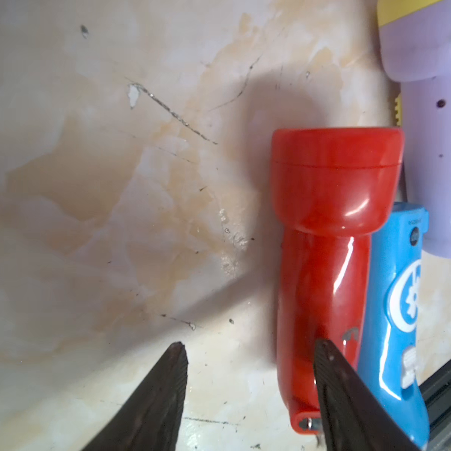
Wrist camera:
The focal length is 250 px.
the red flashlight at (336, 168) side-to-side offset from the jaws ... right: 2.7 centimetres
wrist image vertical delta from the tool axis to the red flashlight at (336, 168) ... up: 6.6 centimetres
